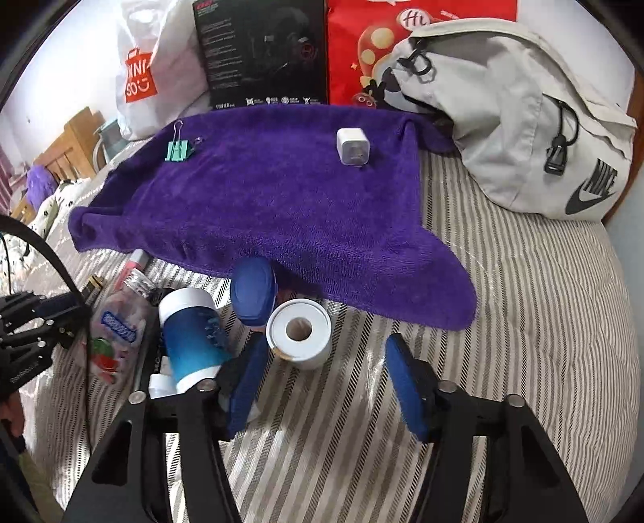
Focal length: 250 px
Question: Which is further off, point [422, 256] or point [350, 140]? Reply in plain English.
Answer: That would be point [350, 140].

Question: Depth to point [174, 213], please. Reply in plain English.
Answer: Estimated at 19.4 centimeters.

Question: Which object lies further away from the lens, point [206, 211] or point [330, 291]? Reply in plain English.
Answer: That's point [206, 211].

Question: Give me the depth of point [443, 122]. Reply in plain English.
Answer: Depth: 21.7 centimeters.

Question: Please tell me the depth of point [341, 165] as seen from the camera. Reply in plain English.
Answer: I'd estimate 21.6 centimeters.

